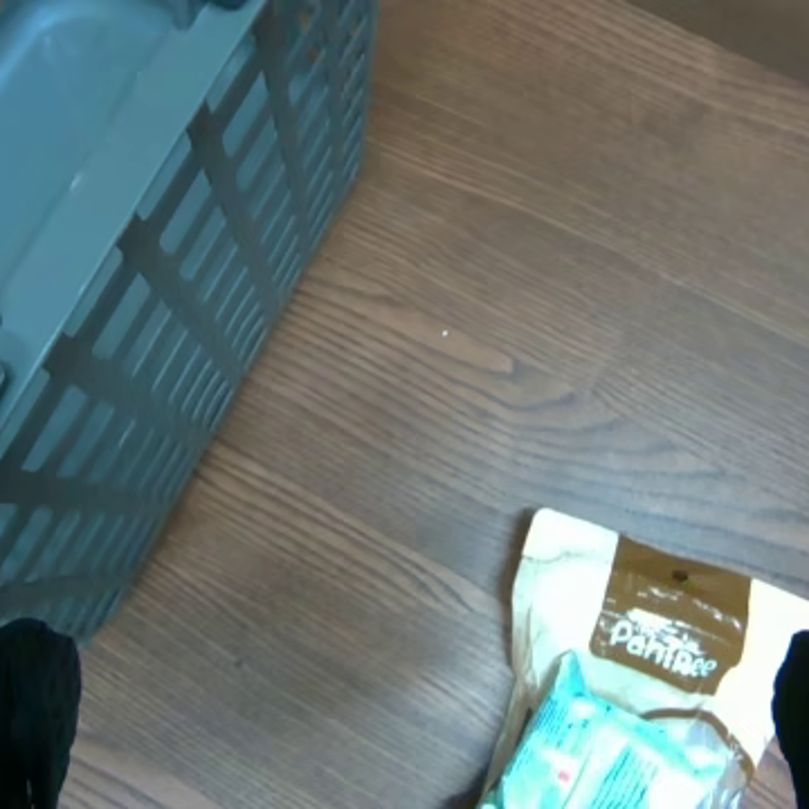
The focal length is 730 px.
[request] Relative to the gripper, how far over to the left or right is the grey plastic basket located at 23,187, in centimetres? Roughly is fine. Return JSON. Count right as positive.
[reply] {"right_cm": -23}
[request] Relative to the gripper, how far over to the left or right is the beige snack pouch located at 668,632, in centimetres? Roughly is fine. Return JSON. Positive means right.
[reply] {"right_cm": 12}
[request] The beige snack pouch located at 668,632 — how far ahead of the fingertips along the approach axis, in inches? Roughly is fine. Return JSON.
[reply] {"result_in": 8}
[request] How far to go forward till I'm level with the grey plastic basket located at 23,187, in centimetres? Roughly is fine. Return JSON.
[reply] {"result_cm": 37}
